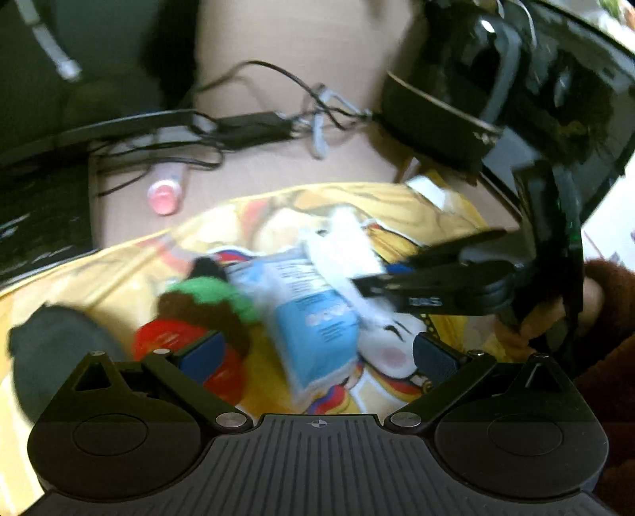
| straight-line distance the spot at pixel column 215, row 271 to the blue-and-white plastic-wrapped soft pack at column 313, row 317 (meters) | 0.084 |
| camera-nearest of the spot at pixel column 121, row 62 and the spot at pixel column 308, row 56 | spot at pixel column 121, row 62 |
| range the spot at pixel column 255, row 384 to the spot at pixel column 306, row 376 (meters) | 0.049 |
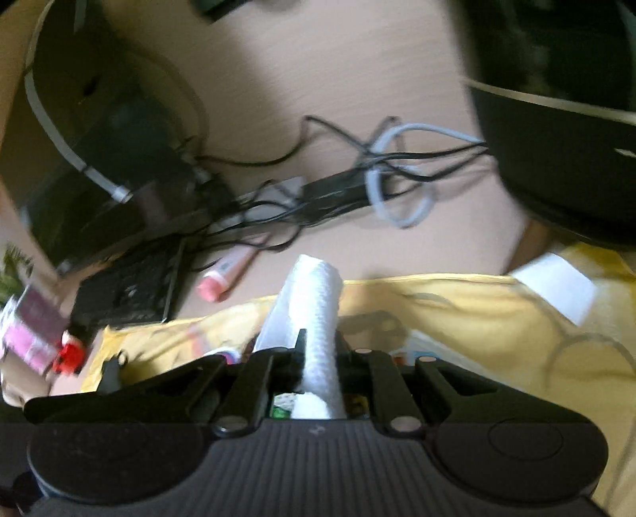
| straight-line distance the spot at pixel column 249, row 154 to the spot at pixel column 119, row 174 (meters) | 0.200 |
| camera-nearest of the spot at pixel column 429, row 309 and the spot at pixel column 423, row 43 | spot at pixel column 429, row 309 |
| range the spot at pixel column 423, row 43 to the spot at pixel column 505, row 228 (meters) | 0.230 |
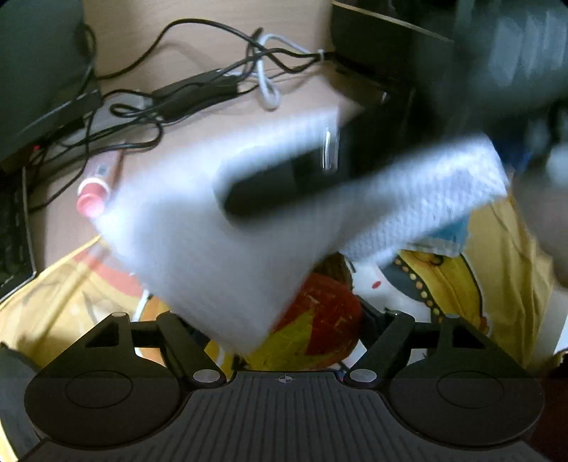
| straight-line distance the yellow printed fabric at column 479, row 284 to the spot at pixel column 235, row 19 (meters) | 0.454 |
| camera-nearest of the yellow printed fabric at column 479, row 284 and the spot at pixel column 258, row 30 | yellow printed fabric at column 479, row 284 |
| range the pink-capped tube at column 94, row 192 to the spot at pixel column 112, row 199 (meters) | 0.029 |
